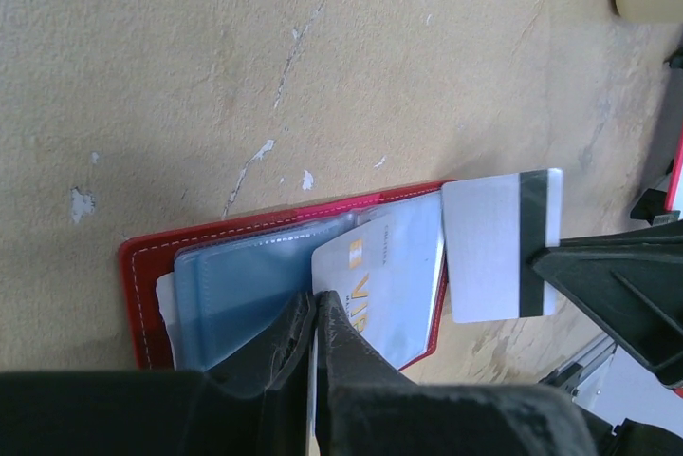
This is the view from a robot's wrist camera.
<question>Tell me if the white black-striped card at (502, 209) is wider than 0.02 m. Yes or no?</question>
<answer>yes</answer>
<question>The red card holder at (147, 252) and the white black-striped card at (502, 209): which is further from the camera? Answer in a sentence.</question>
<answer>The white black-striped card is farther.</answer>
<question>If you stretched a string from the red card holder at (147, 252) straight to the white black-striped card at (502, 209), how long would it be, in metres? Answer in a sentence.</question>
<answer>They're about 0.155 m apart.</answer>
